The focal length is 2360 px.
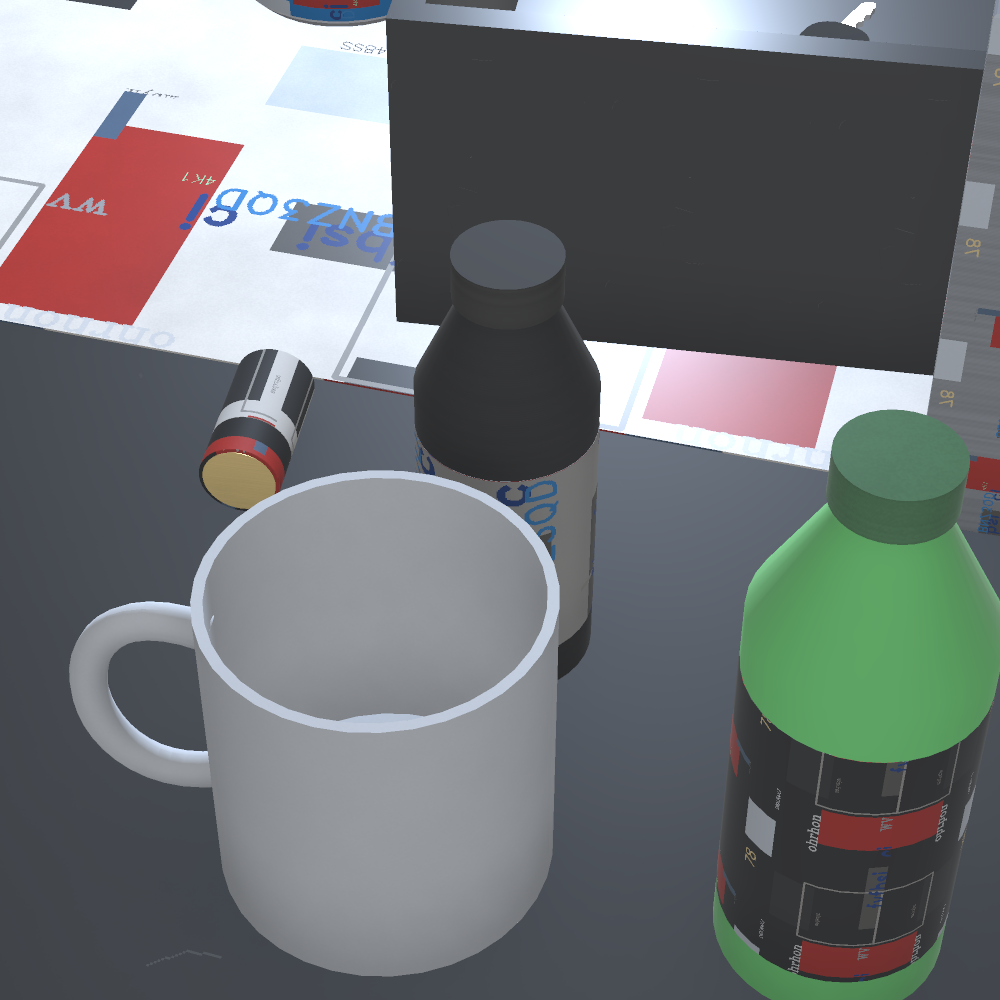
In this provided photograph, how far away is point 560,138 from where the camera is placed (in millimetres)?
751

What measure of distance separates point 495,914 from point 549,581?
93 millimetres

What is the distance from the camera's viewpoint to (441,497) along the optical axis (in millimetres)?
614

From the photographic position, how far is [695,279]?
780 millimetres

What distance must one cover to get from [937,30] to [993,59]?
1.092ft

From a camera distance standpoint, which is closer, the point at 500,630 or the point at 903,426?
the point at 903,426

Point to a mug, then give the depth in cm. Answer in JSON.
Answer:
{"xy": [363, 645], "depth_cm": 65.6}

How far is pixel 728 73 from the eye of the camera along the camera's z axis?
0.725 meters

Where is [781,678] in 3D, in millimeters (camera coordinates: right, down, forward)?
(64, 40, 535)

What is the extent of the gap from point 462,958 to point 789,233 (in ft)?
0.893

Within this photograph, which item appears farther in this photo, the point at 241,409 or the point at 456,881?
the point at 241,409

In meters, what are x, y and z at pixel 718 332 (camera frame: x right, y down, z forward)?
(0.074, -0.056, 0.794)

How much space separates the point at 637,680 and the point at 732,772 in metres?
0.114

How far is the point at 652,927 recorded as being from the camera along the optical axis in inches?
24.64

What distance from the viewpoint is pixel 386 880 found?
58.7 cm

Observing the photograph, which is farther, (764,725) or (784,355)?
(784,355)

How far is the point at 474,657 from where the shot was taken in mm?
649

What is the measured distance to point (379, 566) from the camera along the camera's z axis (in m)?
0.636
